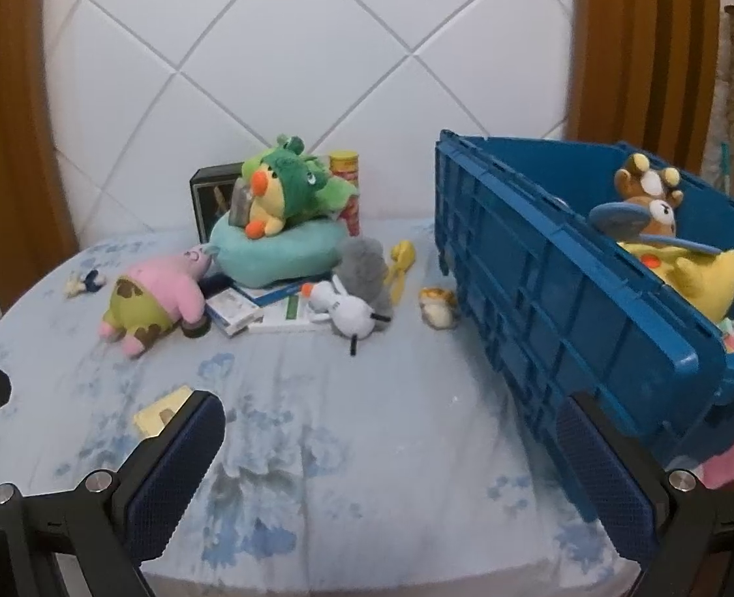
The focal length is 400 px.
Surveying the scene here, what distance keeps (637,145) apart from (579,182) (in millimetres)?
380

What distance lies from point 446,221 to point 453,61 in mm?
530

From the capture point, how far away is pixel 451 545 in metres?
0.36

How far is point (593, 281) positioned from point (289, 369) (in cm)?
45.4

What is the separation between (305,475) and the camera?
44.5 cm

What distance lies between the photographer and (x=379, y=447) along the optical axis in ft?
1.56

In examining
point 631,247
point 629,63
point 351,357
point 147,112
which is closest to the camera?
point 631,247

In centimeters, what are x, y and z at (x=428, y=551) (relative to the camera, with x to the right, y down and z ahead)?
(6.1, 26.8, 35.9)

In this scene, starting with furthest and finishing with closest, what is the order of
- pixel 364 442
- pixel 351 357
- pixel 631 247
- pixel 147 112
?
pixel 147 112
pixel 351 357
pixel 364 442
pixel 631 247

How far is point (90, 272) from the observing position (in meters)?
0.76

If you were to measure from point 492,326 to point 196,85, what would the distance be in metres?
0.89

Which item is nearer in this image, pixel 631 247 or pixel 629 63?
pixel 631 247

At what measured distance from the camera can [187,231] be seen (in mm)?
1017

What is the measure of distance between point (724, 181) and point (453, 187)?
1077 millimetres

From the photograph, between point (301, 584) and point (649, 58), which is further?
point (649, 58)

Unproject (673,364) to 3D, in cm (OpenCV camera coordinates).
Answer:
(18.4, 4.3, 18.7)

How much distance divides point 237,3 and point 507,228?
33.46 inches

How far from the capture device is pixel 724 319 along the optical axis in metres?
0.35

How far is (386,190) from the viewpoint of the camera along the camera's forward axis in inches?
40.51

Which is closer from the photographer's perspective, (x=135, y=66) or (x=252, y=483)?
(x=252, y=483)

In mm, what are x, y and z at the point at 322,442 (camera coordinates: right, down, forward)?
(-57, 184, 486)

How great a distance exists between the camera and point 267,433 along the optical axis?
496mm

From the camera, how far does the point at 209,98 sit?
0.86m
